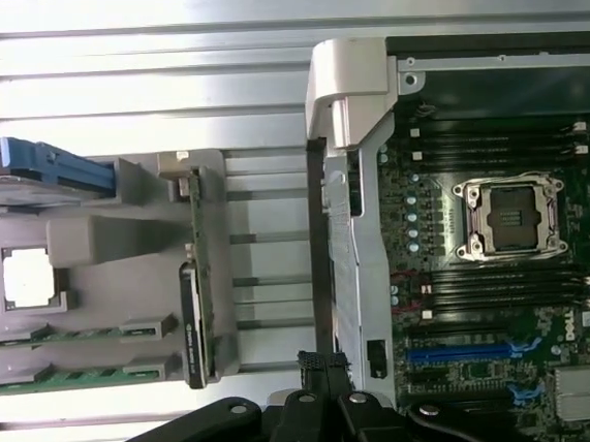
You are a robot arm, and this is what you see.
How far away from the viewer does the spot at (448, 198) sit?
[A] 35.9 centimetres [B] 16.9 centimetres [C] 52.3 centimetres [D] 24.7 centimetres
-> A
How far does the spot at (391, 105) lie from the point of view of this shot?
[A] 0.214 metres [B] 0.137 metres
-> A
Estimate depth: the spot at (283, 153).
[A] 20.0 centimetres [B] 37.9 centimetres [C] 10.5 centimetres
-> B
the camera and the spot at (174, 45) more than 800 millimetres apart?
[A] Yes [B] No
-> B
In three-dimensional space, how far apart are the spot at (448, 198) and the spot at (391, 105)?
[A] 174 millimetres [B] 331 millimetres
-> A
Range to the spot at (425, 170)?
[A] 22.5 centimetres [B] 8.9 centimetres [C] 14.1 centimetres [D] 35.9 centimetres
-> D
